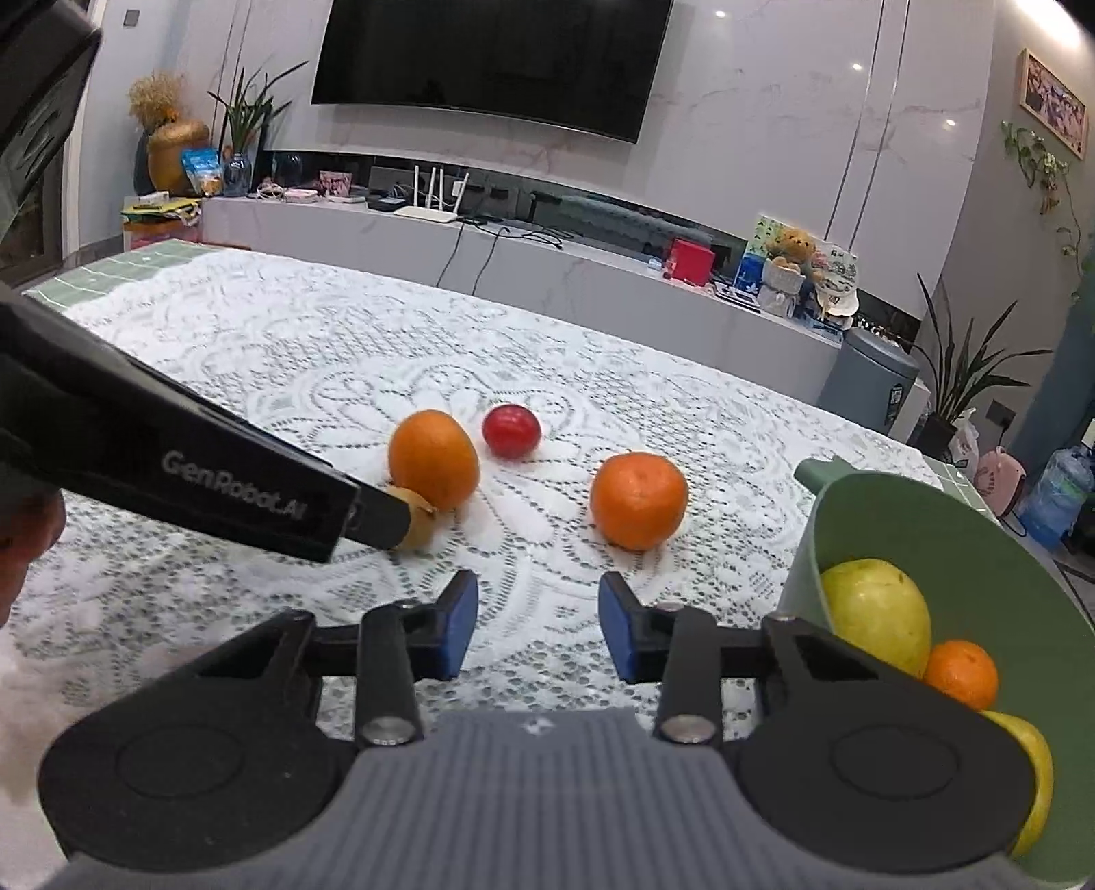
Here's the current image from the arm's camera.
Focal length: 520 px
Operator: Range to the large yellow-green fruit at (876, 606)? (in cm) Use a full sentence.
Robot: From the lens, the large yellow-green fruit at (876, 606) is about 15.3 cm away.
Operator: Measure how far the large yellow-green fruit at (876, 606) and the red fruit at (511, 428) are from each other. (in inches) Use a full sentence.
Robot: Taking depth into account, the large yellow-green fruit at (876, 606) and the red fruit at (511, 428) are 7.8 in apart.
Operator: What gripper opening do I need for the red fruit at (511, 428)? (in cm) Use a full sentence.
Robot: The real-world width of the red fruit at (511, 428) is close to 3.0 cm.
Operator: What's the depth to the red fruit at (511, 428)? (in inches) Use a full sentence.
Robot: The range from the camera to the red fruit at (511, 428) is 10.8 in.
